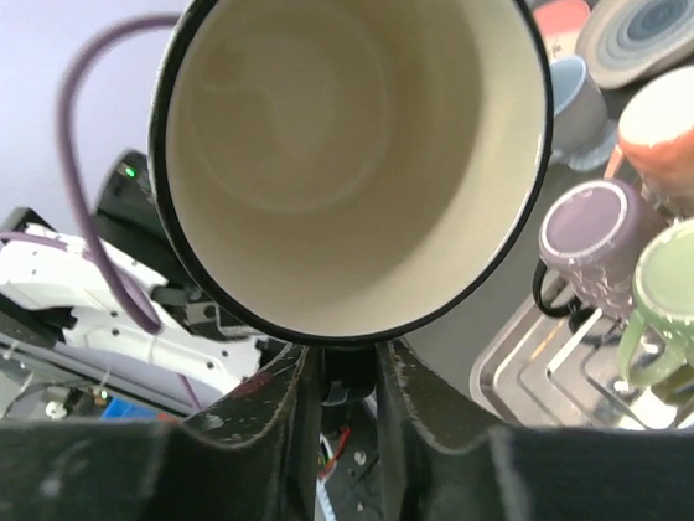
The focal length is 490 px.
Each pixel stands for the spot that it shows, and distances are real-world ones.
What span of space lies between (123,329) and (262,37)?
45.6 centimetres

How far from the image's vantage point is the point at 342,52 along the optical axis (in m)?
0.127

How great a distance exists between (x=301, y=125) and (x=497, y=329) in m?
0.415

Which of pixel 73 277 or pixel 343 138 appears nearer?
pixel 343 138

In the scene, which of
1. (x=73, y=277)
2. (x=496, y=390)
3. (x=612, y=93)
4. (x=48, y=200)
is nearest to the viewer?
(x=73, y=277)

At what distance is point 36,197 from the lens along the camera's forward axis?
697 mm

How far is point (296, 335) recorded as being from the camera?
11.3cm

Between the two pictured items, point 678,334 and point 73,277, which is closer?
point 678,334

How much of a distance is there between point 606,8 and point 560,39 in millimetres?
69

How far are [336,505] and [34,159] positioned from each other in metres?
0.608

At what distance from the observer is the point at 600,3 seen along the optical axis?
0.597 meters

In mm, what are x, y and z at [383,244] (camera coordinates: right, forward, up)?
(11, 138, 4)

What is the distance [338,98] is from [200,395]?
0.833 meters

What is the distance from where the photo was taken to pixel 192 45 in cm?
8.1

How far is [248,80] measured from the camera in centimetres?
12.0

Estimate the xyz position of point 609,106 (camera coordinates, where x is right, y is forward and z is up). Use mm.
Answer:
(292, 527, 172)

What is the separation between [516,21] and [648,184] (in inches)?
14.13

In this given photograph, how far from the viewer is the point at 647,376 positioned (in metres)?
0.343

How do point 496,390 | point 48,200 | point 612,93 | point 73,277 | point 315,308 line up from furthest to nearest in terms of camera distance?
point 48,200, point 612,93, point 496,390, point 73,277, point 315,308

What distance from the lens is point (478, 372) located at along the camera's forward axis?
476 millimetres

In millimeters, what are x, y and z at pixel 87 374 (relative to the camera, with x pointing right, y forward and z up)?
(-412, 779, -180)

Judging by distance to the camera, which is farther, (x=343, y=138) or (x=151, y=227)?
(x=151, y=227)

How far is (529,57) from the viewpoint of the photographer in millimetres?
105
